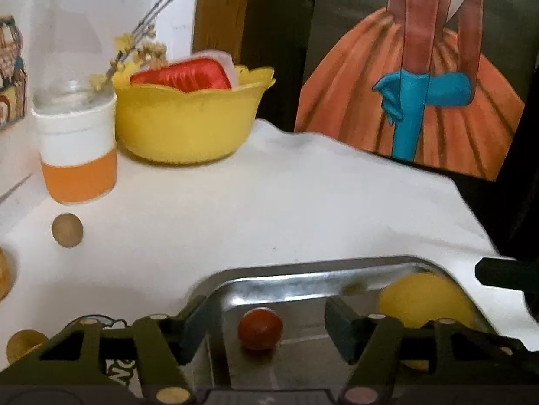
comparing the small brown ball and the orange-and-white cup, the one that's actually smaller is the small brown ball.
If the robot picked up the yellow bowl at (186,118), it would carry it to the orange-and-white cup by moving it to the left in the frame.
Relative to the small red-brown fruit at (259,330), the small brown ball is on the left in the image.
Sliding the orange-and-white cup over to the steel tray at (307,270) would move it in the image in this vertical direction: down.
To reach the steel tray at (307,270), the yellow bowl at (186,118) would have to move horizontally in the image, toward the right.
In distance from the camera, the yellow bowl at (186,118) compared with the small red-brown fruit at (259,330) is farther.
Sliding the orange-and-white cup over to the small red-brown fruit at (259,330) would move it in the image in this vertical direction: down.
